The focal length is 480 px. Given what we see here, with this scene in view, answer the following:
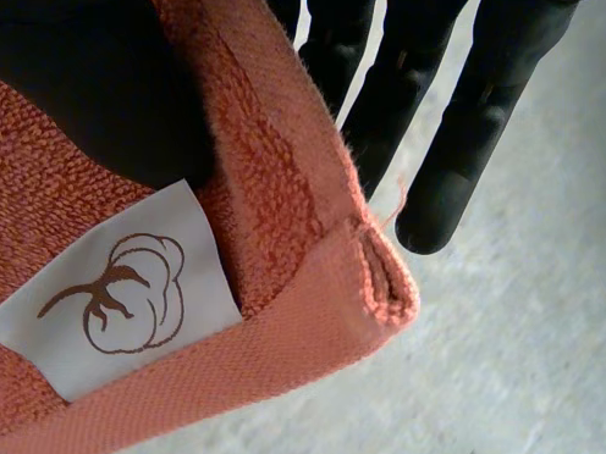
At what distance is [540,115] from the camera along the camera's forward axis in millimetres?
761

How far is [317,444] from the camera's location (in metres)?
0.538

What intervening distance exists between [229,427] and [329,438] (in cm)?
12.7

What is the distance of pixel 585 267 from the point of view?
2.652ft

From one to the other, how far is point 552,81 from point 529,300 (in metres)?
0.346

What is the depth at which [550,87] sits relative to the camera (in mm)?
772

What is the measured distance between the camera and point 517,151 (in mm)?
734

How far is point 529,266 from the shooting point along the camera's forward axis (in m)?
0.741

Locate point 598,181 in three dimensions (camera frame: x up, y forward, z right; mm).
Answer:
(76, 828, 492)

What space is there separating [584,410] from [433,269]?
1.328ft

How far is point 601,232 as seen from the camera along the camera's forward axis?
2.730 feet

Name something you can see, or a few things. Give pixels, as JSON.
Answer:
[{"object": "white label", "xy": [115, 304]}]

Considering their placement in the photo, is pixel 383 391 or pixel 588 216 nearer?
pixel 383 391

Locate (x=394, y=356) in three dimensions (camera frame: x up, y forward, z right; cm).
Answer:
(-16.2, 60.2, 11.3)

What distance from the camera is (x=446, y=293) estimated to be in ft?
2.146

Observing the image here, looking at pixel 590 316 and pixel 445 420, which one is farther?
pixel 590 316

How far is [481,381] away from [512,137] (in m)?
0.357
